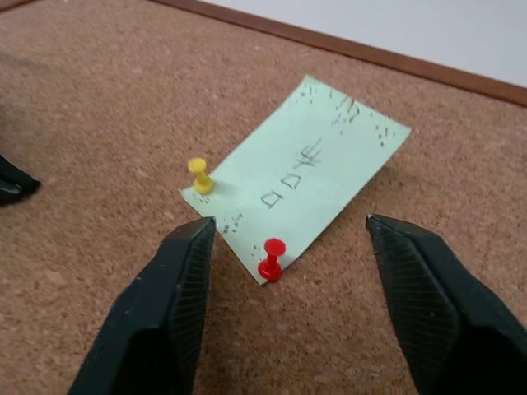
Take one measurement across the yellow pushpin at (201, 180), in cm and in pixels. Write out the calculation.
Actual size ~ 1.5 cm
Edge pixels: (194, 158), (206, 194)
Size in the image = sqrt((206 - 194)**2 + (194 - 158)**2) = 38 px
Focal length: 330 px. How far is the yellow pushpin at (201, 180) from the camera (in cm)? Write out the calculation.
Distance from the camera = focal length * actual size / size in the image = 330 * 1.5 / 38 = 13.0 cm
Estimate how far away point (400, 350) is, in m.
0.090
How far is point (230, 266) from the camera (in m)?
0.107
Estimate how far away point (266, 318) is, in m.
0.096
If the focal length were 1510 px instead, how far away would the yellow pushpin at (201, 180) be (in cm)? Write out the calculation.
Distance from the camera = focal length * actual size / size in the image = 1510 * 1.5 / 38 = 59.6 cm
